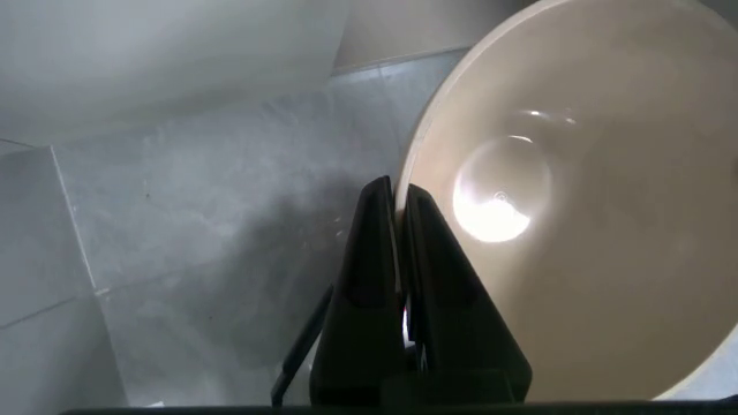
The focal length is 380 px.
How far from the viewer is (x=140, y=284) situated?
2.008ft

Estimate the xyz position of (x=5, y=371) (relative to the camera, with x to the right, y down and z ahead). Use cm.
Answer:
(-41.9, 18.5, 42.9)

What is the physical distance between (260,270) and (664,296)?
1.965ft

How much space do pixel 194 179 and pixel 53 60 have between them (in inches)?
13.11

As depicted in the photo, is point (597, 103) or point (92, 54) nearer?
point (597, 103)

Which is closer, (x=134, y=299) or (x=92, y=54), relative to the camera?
(x=92, y=54)

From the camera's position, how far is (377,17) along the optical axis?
1.701ft

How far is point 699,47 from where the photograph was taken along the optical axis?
117 mm

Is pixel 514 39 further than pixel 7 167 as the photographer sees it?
No

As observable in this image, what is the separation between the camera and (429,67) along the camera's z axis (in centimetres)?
68.0

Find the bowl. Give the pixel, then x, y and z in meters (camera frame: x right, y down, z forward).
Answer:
[577,208], at (0.093, -0.002, 0.165)

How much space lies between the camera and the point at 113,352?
0.620 m

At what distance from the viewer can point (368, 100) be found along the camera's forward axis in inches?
26.15

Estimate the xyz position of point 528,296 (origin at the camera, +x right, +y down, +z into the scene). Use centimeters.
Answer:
(7.1, 3.7, 16.4)

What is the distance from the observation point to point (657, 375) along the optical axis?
13.7cm

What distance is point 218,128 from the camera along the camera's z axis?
0.613 meters

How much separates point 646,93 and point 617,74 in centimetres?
1.4
